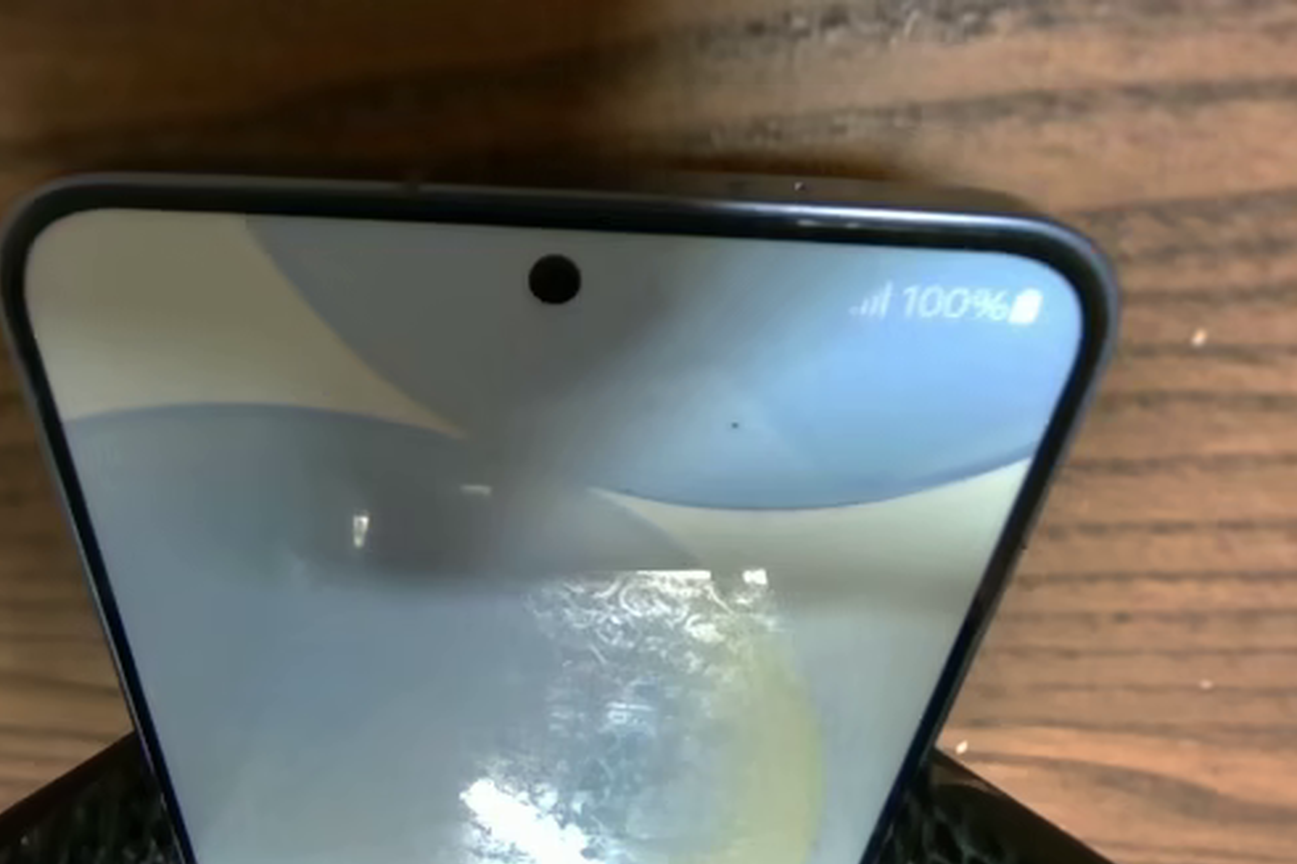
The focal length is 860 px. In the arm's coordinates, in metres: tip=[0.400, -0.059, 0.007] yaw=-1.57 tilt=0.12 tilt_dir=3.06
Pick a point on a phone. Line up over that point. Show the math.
Phone: pixel (556, 471)
Spot straight below the gripper: (535, 781)
Gap right in the picture ≈ 0.001 m
Gap up in the picture ≈ 0.044 m
Picture right, in the arm's axes = (cos(yaw), sin(yaw)) = (cos(-1.57), sin(-1.57)) = (0.001, -1.000)
Picture up, in the arm's axes = (-sin(yaw), cos(yaw)) = (1.000, 0.001)
Move = gap right × picture right + gap up × picture up = 0.001 × (0.001, -1.000) + 0.044 × (1.000, 0.001) = (0.044, -0.001) m
Target = tip + move = (0.400, -0.059) + (0.044, -0.001) = (0.444, -0.060) m
Length of the move = √(0.044² + (-0.001)²) = 0.044 m
Lined up already (within 0.02 m)? 0.044 ≥ 0.02, so no
